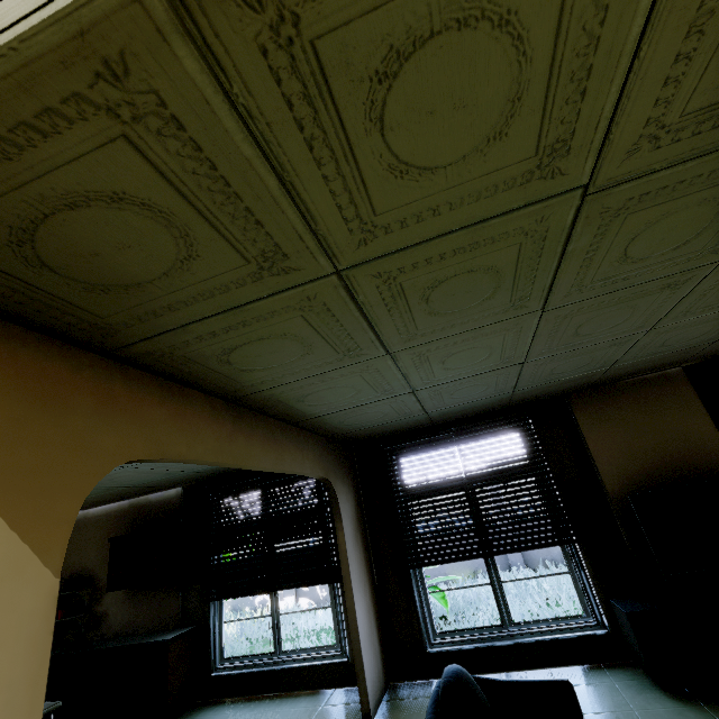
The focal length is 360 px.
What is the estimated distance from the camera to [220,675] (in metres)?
4.78

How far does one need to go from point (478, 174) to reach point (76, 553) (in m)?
8.16

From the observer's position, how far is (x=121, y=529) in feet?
19.7

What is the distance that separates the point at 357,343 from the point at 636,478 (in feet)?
13.1

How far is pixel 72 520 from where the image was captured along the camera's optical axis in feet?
4.81

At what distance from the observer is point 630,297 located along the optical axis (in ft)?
7.58

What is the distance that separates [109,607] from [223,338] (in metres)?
6.32

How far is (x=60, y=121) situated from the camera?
2.77 ft

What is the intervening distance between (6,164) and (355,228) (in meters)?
0.97

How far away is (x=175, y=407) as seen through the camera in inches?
86.2

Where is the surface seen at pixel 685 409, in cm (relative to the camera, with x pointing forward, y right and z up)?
(420, 381, -58)

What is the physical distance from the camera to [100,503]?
604 centimetres

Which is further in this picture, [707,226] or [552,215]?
[707,226]

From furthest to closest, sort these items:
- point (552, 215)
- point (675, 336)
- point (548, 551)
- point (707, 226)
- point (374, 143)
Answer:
point (548, 551)
point (675, 336)
point (707, 226)
point (552, 215)
point (374, 143)

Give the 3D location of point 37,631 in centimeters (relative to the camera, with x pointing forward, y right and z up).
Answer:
(126, -113, -95)

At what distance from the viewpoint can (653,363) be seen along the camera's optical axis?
4.03 meters

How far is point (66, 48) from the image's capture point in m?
0.73

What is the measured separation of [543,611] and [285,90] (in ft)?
26.3

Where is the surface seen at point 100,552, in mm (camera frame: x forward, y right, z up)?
(5988, -4313, -3209)

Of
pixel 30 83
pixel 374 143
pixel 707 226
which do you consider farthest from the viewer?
pixel 707 226

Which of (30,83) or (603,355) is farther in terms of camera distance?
(603,355)

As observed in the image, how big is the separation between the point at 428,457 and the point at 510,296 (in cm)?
335

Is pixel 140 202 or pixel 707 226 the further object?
pixel 707 226
